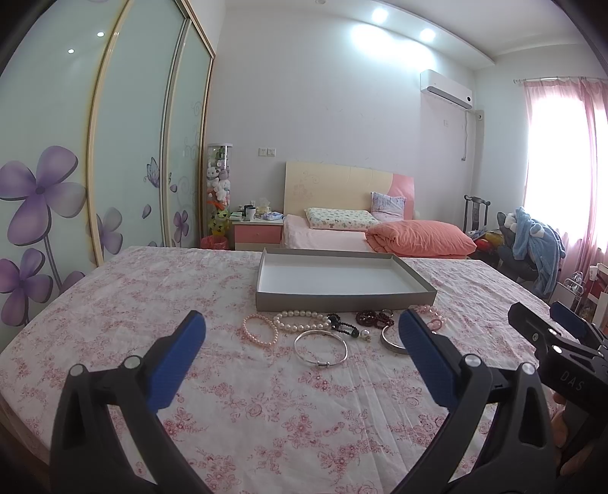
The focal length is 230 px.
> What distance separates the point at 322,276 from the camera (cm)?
Around 49.4cm
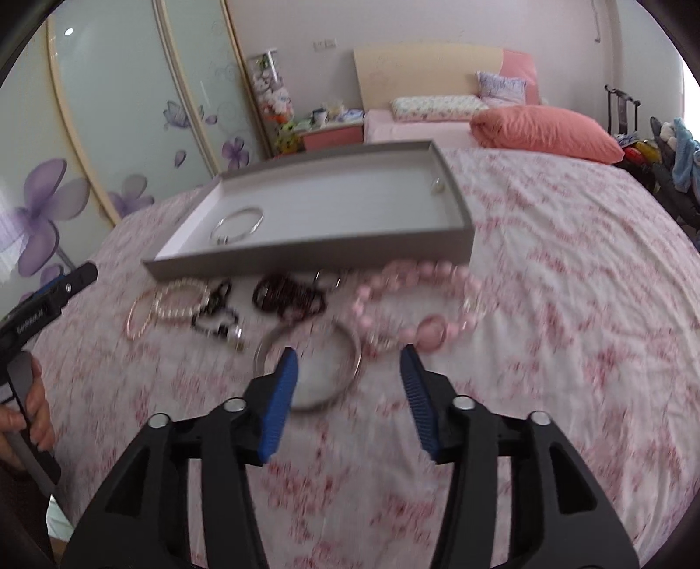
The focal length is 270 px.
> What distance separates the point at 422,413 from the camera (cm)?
Around 8.0cm
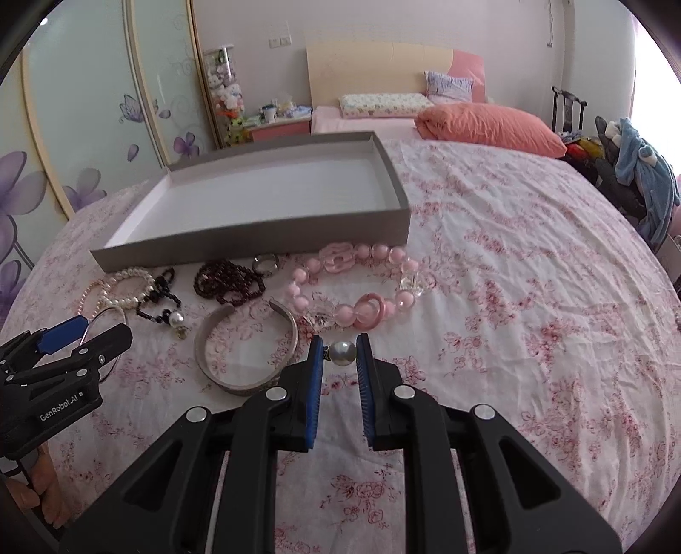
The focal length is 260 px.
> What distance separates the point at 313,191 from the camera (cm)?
Around 26.8cm
